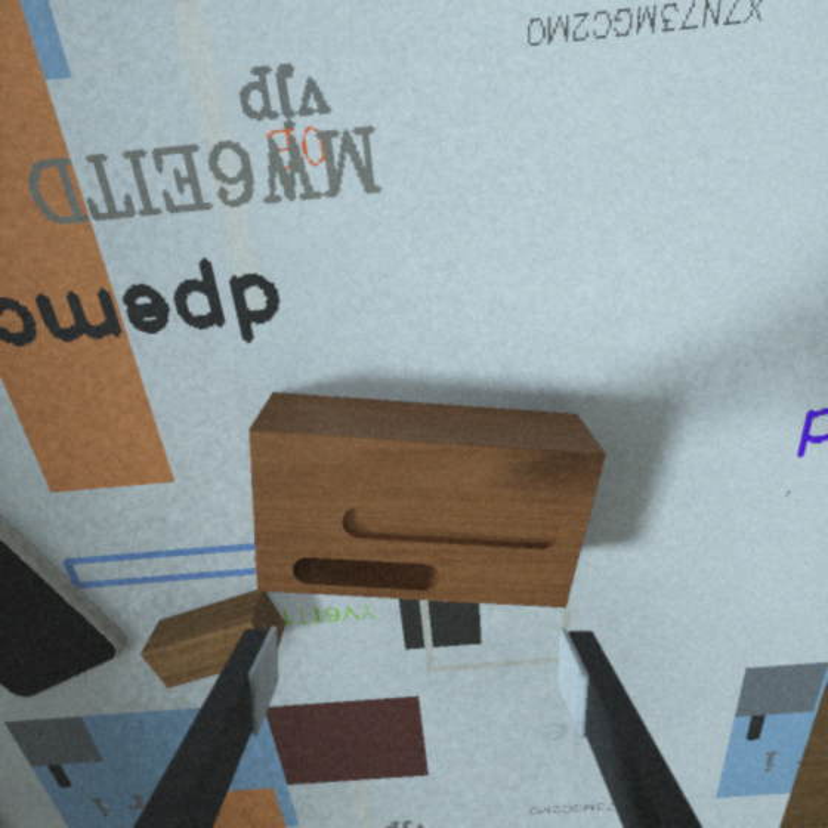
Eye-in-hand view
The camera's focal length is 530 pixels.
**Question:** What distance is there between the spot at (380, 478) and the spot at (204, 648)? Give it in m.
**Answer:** 0.126

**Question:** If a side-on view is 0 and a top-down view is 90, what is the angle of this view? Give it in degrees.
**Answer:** 66

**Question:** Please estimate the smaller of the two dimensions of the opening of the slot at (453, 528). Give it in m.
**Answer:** 0.014

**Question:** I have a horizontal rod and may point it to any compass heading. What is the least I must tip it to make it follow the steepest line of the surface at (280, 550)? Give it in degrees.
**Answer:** 0

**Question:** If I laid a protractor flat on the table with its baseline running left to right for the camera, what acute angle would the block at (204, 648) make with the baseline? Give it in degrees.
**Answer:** 21

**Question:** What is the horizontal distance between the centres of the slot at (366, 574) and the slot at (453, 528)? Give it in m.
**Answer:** 0.039

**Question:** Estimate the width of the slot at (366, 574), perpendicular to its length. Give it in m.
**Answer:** 0.013

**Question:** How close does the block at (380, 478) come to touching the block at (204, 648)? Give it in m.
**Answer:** 0.030

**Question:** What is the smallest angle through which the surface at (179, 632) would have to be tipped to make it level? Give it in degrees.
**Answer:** 90

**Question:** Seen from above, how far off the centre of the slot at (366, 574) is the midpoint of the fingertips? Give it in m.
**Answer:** 0.036

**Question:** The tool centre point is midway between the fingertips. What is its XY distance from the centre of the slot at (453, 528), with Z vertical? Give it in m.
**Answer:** 0.017

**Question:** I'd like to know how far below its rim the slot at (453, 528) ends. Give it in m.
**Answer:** 0.004

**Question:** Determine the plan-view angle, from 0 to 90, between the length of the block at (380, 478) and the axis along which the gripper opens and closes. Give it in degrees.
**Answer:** 5

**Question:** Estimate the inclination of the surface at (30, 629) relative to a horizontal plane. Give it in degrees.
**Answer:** 0

